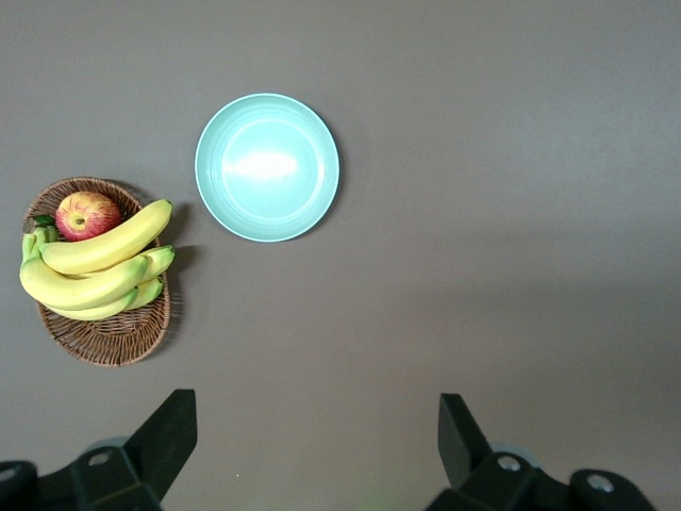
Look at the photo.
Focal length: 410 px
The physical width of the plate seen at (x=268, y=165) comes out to 19.7 cm.
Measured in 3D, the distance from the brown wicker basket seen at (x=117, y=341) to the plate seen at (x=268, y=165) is 35.6 cm.
